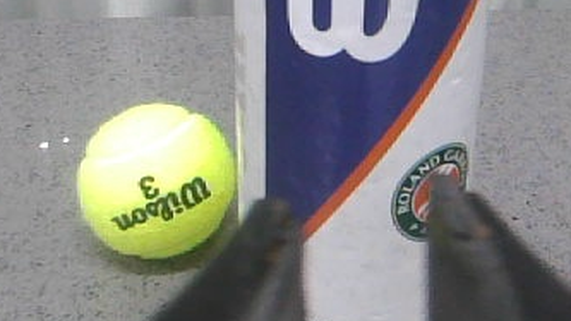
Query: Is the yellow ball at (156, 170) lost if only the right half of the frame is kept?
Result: yes
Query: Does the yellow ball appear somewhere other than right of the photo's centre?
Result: yes
